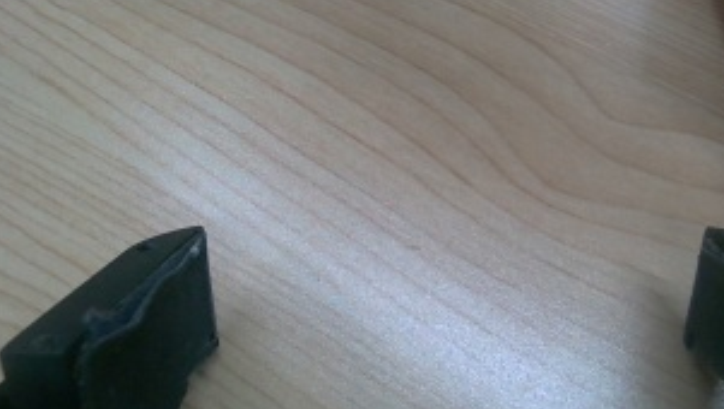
Input: Distance, the surface at x=109, y=268 to the surface at x=78, y=140? In centimeters, please.
Output: Roughly 6.3 cm
Input: How far away from the viewer does the surface at x=176, y=400 sit? In centimeters, please.
Output: Roughly 7.6 cm
Input: How far off is the surface at x=109, y=268 from whoever took this picture? In centimeters, please.
Output: Roughly 7.3 cm
Input: whether the surface at x=535, y=335 is farther from the viewer than the surface at x=203, y=8
Output: No
Input: how far apart the surface at x=590, y=126 and the surface at x=535, y=335
In centimeters, please.
Output: Roughly 5.2 cm
